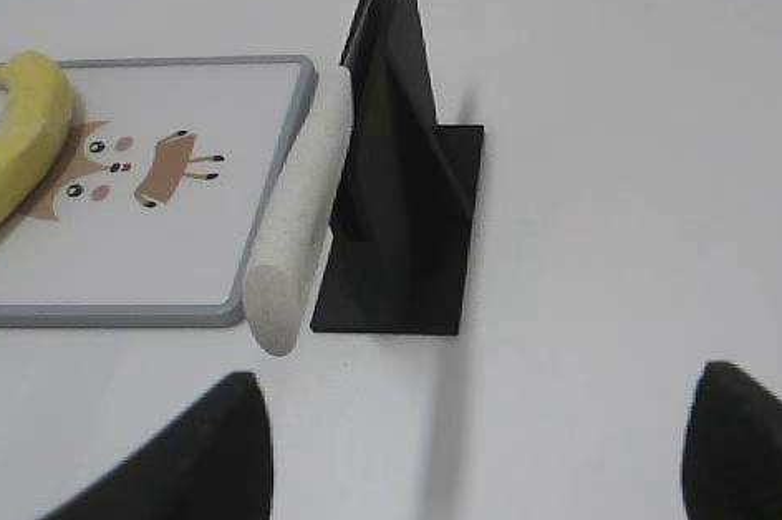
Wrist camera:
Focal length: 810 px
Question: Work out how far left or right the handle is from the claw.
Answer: 2.3 inches left.

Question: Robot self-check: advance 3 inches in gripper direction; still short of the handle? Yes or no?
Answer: Yes.

